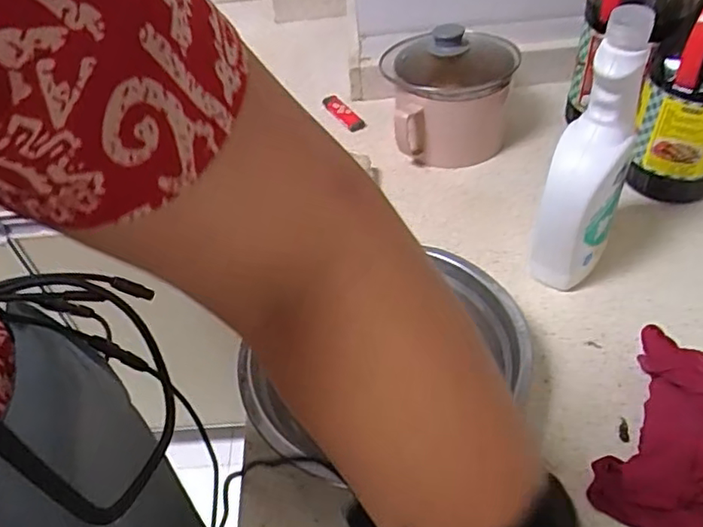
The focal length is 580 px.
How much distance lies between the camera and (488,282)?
49.7 cm

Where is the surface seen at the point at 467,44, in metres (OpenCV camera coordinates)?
(0.143, -0.269, 0.719)

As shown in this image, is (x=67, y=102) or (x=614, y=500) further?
(x=614, y=500)

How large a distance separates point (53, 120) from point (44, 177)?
0.02m

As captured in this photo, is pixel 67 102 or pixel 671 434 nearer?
pixel 67 102

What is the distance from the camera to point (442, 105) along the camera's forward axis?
680mm

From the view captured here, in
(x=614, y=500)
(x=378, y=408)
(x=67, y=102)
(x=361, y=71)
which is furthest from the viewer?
(x=361, y=71)

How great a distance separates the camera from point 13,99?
0.427 feet

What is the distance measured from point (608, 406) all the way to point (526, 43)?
57.5 cm

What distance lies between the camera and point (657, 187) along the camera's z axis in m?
0.66

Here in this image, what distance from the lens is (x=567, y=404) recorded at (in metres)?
0.49

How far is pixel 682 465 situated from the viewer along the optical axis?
41.1 centimetres

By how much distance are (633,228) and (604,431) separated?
259mm

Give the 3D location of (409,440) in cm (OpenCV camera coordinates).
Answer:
(2.1, 6.4, 21.1)

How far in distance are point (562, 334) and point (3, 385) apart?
444mm

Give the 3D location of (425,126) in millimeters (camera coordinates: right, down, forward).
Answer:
(89, -165, 706)

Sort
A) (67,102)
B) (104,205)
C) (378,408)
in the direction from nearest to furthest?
(67,102), (104,205), (378,408)

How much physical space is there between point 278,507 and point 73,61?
1.254 ft

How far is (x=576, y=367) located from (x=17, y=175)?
47.8 centimetres

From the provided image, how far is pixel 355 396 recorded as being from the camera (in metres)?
0.21

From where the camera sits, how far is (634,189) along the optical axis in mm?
665

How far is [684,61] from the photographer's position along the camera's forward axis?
57.7 centimetres

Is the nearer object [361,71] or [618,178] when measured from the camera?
[618,178]
